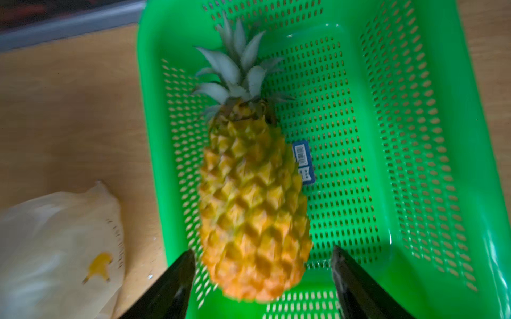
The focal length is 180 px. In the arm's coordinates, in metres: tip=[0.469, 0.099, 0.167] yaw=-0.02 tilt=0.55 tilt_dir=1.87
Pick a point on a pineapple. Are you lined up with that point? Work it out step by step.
Pineapple: at (254, 227)
Spot straight below the gripper: (270, 231)
Gap right in the image ≈ -0.012 m
Gap up in the image ≈ 0.003 m
Image right, in the arm's axes = (cos(yaw), sin(yaw)) = (cos(-0.02), sin(-0.02)) = (1.000, -0.020)
Image up, in the arm's axes = (-sin(yaw), cos(yaw)) = (0.020, 1.000)
Move = gap right × image right + gap up × image up = -0.012 × (1.000, -0.020) + 0.003 × (0.020, 1.000) = (-0.012, 0.003) m
Target = tip + move = (0.469, 0.099) + (-0.012, 0.003) = (0.457, 0.102) m
Distance to move = √((-0.012)² + 0.003²) = 0.012 m
Lined up (within 0.02 m)? 0.012 < 0.02, so yes
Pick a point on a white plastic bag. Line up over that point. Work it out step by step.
White plastic bag: at (62, 247)
Spot straight below the gripper: (270, 231)
Gap right in the image ≈ -0.245 m
Gap up in the image ≈ -0.041 m
Image right, in the arm's axes = (cos(yaw), sin(yaw)) = (cos(-0.02), sin(-0.02)) = (1.000, -0.020)
Image up, in the arm's axes = (-sin(yaw), cos(yaw)) = (0.020, 1.000)
Move = gap right × image right + gap up × image up = -0.245 × (1.000, -0.020) + (-0.041) × (0.020, 1.000) = (-0.246, -0.036) m
Target = tip + move = (0.469, 0.099) + (-0.246, -0.036) = (0.223, 0.063) m
Distance to move = √((-0.246)² + (-0.036)²) = 0.249 m
Lined up to begin with (within 0.02 m)? 0.249 ≥ 0.02, so no
